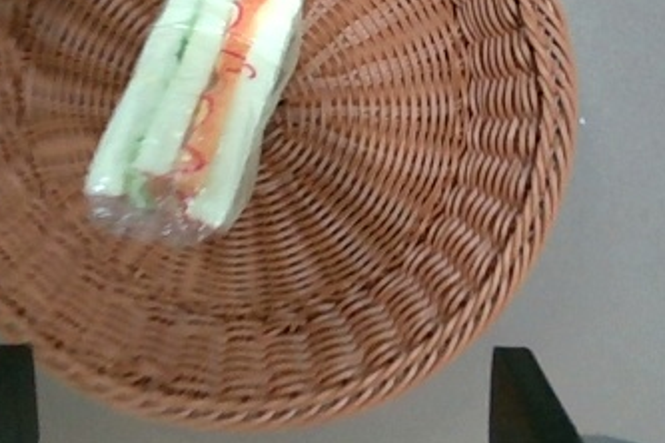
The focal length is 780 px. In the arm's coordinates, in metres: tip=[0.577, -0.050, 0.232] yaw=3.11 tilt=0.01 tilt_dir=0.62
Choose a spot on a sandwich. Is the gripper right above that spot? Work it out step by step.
Sandwich: pixel (204, 74)
Going straight down, the gripper lands at: (302, 142)
Offset right in the picture ~ -0.032 m
Offset up in the picture ~ 0.044 m
Picture right, in the arm's axes = (cos(yaw), sin(yaw)) = (cos(3.11), sin(3.11)) = (-1.000, 0.032)
Picture up, in the arm's axes = (-sin(yaw), cos(yaw)) = (-0.032, -1.000)
Move = offset right * picture right + offset up * picture up = -0.032 * (-1.000, 0.032) + 0.044 * (-0.032, -1.000) = (0.031, -0.045) m
Target = tip + move = (0.577, -0.050) + (0.031, -0.045) = (0.608, -0.095) m
Distance to move = sqrt(0.031**2 + (-0.045)**2) = 0.055 m
Lined up (within 0.02 m)? 0.055 >= 0.02, so no
